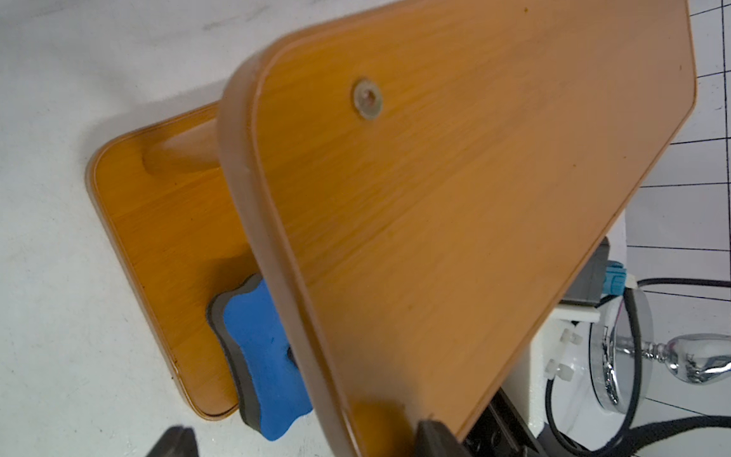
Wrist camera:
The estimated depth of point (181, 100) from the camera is 8 inches.
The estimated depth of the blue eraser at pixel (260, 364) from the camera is 8 inches.
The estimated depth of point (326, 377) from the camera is 3 inches.
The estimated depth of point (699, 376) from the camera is 21 inches.
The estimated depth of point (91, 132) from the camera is 7 inches.
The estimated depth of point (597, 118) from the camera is 7 inches.
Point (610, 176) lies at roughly 7 inches from the camera.
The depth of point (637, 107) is 8 inches.
